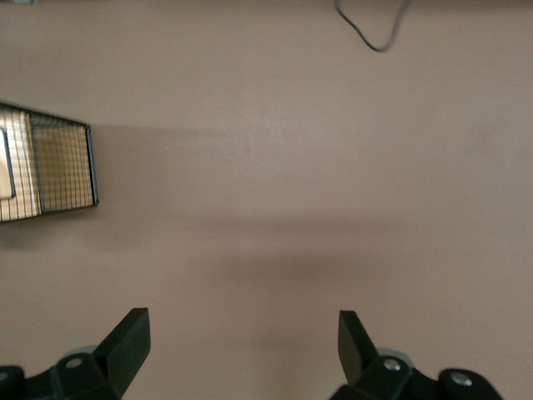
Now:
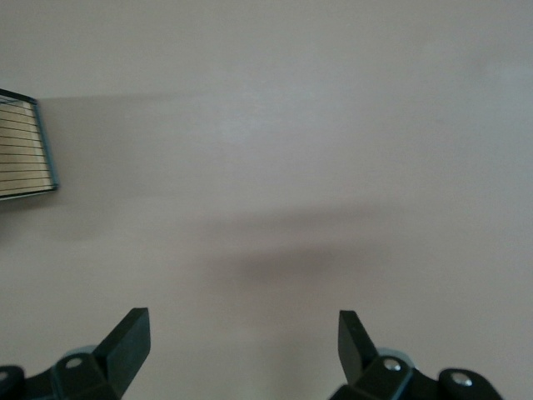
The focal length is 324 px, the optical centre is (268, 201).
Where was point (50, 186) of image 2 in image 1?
[91, 201]
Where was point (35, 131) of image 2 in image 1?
[85, 153]
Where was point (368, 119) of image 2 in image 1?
[380, 168]
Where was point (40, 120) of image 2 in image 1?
[90, 143]
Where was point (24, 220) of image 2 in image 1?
[65, 229]
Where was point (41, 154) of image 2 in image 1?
[87, 173]
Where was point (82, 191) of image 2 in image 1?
[120, 208]
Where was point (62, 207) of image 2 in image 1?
[100, 221]
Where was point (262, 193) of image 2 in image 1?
[280, 225]
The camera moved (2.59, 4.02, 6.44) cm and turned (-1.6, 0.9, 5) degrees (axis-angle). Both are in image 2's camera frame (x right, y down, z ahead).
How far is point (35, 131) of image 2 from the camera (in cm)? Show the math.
In image 1: (85, 153)
Lens distortion: small
With the camera's turn undone = (85, 153) rotated by (1.6, -0.9, -5) degrees = (74, 160)
Shift in x = 74 - 35 = 39 px
Pixels from centre = 74 - 268 = -194 px
Depth = (focal length · move right - pixels from centre · move ahead) / shift = (324 · 2.59 - (-194) · 6.44) / 39 = (839.16 - (-1249.36)) / 39 = 2088.52 / 39 = 53.6 cm
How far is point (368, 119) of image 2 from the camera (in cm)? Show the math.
In image 1: (380, 168)
Lens distortion: small
With the camera's turn undone = (380, 168) rotated by (1.6, -0.9, -5) degrees = (371, 150)
Shift in y = 150 - 119 = 31 px
Pixels from centre = 150 - 201 = -51 px
Depth = (focal length · move down - pixels from centre · move ahead) / shift = (324 · 4.02 - (-51) · 6.44) / 31 = (1302.48 - (-328.44)) / 31 = 1630.92 / 31 = 52.6 cm
